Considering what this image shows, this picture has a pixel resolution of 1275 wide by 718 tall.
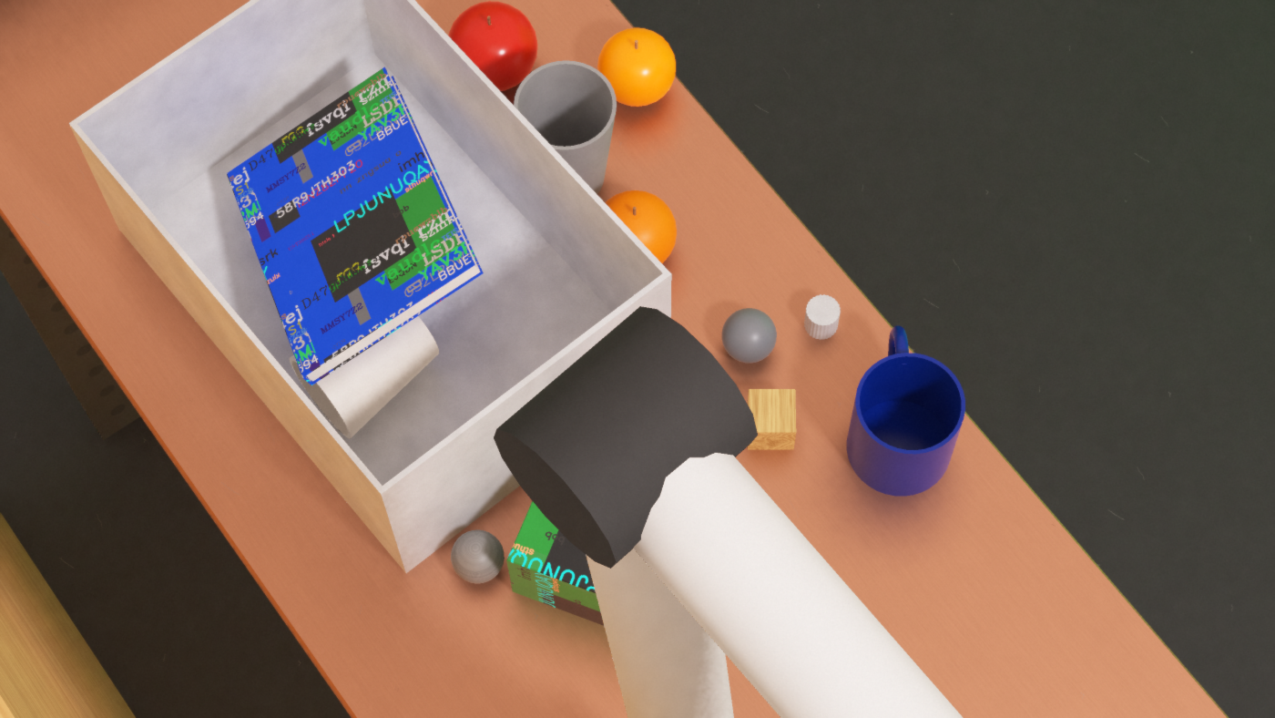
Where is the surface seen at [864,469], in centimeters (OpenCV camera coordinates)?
(17.1, 8.3, 171.8)

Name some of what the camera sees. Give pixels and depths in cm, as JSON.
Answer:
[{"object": "cap", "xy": [821, 317], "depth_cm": 176.6}, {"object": "book", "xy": [351, 226], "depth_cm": 172.5}]

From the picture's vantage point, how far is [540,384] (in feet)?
5.279

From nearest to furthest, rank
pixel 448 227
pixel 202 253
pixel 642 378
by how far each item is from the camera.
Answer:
pixel 642 378
pixel 448 227
pixel 202 253

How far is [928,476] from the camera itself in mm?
1708

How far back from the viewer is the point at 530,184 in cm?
175.7

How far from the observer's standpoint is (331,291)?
170.3 cm

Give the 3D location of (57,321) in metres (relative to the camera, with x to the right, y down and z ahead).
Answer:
(-0.626, -0.041, 2.456)

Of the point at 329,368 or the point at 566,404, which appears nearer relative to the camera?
the point at 566,404

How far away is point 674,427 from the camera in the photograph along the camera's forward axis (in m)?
0.923

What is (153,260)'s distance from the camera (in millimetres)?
1775

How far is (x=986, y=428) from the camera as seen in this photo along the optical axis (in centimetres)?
273.2

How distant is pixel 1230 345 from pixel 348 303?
1433mm

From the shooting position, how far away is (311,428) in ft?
5.366

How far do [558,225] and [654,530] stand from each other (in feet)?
2.802

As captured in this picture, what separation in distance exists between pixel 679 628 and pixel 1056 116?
6.395 feet

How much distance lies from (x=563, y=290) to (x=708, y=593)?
0.891m

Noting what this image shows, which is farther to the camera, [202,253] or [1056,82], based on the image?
[1056,82]
